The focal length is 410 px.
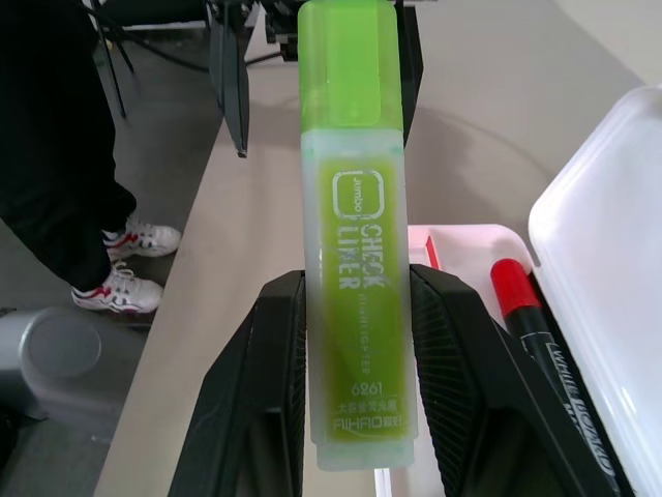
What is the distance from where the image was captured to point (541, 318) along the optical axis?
0.173m

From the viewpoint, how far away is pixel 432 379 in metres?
0.078

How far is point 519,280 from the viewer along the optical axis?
0.188 m

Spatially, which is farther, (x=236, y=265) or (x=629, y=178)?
(x=236, y=265)

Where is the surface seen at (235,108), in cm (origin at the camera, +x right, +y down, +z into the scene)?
(-3.7, -5.8, 16.7)

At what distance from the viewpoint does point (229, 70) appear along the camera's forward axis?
164 millimetres

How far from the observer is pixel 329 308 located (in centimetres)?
8.9

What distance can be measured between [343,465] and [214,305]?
133 millimetres

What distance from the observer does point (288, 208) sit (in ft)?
0.828

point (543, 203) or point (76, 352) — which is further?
point (76, 352)

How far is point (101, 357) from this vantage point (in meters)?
0.361

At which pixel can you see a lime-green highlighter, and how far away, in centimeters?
[354, 229], 9.0 centimeters

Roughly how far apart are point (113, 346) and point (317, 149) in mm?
362

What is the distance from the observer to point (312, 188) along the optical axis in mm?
92

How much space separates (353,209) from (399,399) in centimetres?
4.3

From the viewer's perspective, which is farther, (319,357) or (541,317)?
(541,317)

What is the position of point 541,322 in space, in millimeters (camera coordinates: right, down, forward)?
(91, 31, 171)

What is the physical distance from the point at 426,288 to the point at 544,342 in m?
0.112
